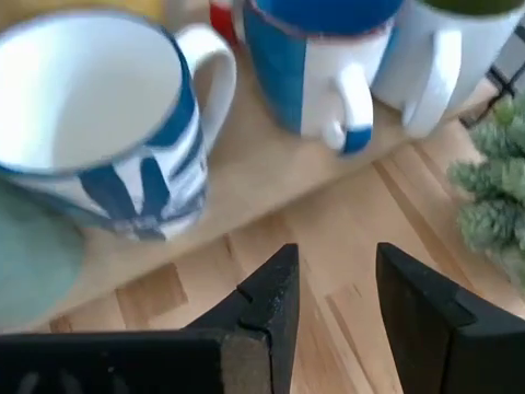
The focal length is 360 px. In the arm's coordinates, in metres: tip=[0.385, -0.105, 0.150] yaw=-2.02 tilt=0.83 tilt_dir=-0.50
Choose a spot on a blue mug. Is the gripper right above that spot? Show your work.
Blue mug: at (54, 113)
Spot straight below the gripper: (310, 326)
Offset right in the image ≈ -0.122 m
Offset up in the image ≈ 0.072 m
Image right, in the arm's axes = (cos(yaw), sin(yaw)) = (cos(-2.02), sin(-2.02)) = (-0.434, -0.901)
Image up, in the arm's axes = (-sin(yaw), cos(yaw)) = (0.901, -0.434)
Move = offset right × image right + offset up × image up = -0.122 × (-0.434, -0.901) + 0.072 × (0.901, -0.434) = (0.118, 0.079) m
New position = tip + move = (0.385, -0.105) + (0.118, 0.079) = (0.503, -0.026) m
Length of the move = √(0.118² + 0.079²) = 0.142 m
Lined up (within 0.02 m)? 0.142 ≥ 0.02, so no
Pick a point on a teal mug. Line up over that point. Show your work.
Teal mug: at (18, 247)
Spot straight below the gripper: (310, 326)
Offset right in the image ≈ -0.134 m
Offset up in the image ≈ 0.018 m
Image right, in the arm's axes = (cos(yaw), sin(yaw)) = (cos(-2.02), sin(-2.02)) = (-0.434, -0.901)
Image up, in the arm's axes = (-sin(yaw), cos(yaw)) = (0.901, -0.434)
Move = offset right × image right + offset up × image up = -0.134 × (-0.434, -0.901) + 0.018 × (0.901, -0.434) = (0.074, 0.113) m
New position = tip + move = (0.385, -0.105) + (0.074, 0.113) = (0.459, 0.008) m
Length of the move = √(0.074² + 0.113²) = 0.135 m
Already lined up (within 0.02 m)? 0.135 ≥ 0.02, so no
